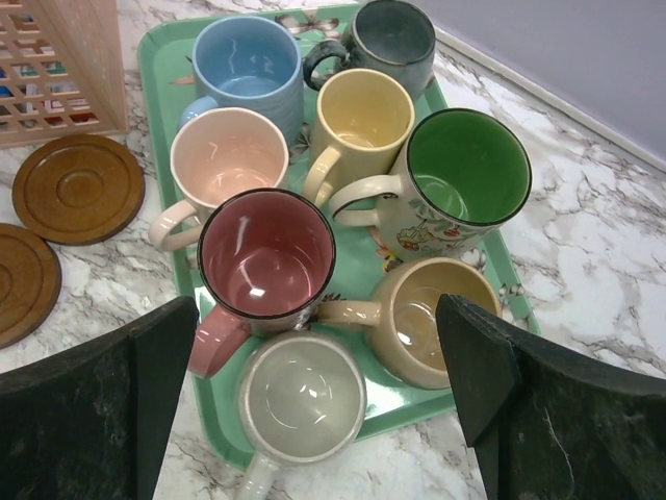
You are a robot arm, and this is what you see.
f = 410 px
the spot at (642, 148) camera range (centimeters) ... 49
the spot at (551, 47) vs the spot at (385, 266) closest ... spot at (385, 266)
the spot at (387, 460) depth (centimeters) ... 34
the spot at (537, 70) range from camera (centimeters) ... 49
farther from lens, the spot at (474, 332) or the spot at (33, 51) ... spot at (33, 51)
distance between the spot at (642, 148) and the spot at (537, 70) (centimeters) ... 16
